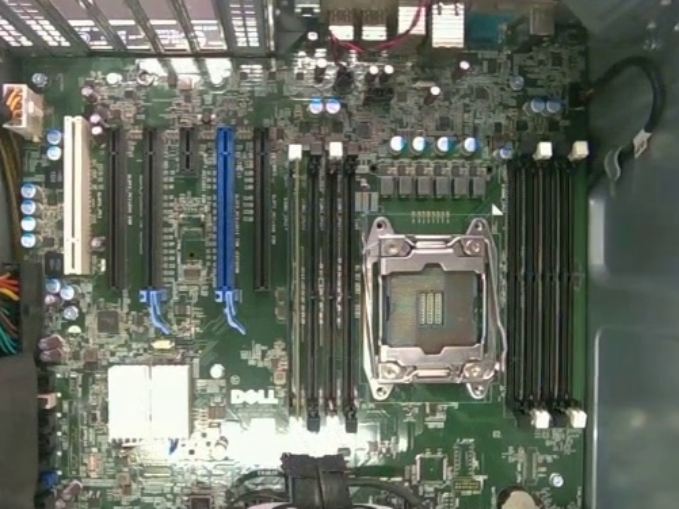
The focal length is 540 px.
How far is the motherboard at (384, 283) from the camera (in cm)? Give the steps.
Real size: about 30.5 cm
Edges: (48, 280), (585, 285)
Apparent size = sqrt((585 - 48)^2 + (285 - 280)^2) = 537 px
Depth = focal length * real size / apparent size = 540 * 30.5 / 537 = 30.7 cm
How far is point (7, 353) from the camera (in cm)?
27.6
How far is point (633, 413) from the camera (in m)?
0.27
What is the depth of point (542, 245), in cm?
30.5
